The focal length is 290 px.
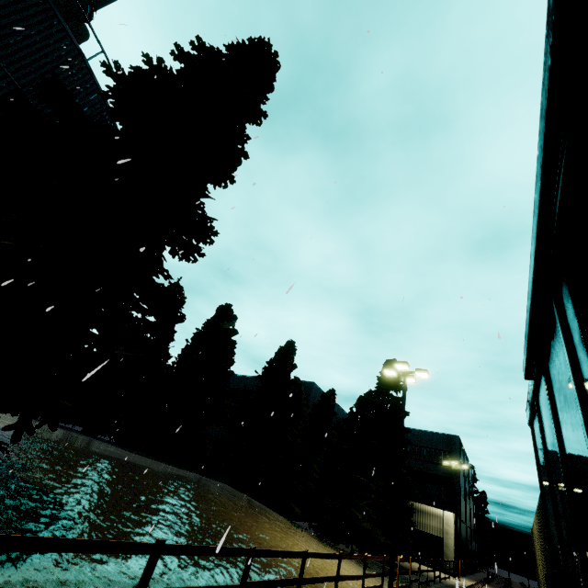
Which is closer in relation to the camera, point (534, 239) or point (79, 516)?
point (534, 239)

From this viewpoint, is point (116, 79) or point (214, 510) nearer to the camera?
point (116, 79)

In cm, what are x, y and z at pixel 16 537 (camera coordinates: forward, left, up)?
(337, 318, -278)

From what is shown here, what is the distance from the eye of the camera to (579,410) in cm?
211

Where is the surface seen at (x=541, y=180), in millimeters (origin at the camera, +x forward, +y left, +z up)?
(1992, -1678, 769)

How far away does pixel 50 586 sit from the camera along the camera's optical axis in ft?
14.0

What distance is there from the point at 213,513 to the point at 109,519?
245 inches

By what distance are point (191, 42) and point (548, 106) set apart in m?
12.8

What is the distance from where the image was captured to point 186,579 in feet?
20.3

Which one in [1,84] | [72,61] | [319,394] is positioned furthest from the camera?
[319,394]

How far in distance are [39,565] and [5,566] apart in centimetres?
47

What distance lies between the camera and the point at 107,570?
5270 millimetres

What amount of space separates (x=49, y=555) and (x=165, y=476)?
10894mm

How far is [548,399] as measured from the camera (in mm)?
3236

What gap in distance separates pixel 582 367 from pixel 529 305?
1.04 m

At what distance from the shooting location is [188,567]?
6.76 meters

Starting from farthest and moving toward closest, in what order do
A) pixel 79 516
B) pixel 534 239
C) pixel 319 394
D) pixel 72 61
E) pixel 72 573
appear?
pixel 319 394, pixel 72 61, pixel 79 516, pixel 72 573, pixel 534 239

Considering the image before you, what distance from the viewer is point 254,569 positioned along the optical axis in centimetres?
845

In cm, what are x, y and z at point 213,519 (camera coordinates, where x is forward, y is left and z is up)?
(1140, 312, -874)

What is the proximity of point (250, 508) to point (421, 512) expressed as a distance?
26.3 metres

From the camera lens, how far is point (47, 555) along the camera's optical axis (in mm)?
4938

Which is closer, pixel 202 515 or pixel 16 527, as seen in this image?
pixel 16 527

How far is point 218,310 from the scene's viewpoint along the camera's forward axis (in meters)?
31.5
